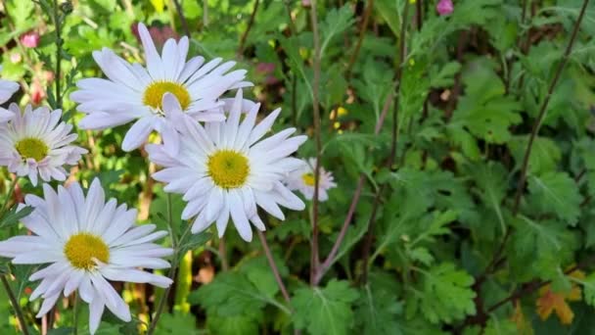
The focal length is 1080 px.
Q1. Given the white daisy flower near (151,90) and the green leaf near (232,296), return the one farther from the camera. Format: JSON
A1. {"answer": "green leaf"}

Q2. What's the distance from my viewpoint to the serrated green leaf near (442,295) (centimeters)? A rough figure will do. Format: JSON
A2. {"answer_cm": 56}

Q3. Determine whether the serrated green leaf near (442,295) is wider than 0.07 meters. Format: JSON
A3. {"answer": false}

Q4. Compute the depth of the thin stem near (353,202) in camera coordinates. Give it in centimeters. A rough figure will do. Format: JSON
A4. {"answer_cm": 56}

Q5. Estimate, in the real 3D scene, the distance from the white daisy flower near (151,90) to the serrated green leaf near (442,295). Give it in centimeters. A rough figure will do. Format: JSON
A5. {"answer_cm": 23}

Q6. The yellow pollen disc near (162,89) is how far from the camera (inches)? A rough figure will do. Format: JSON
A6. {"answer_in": 16}

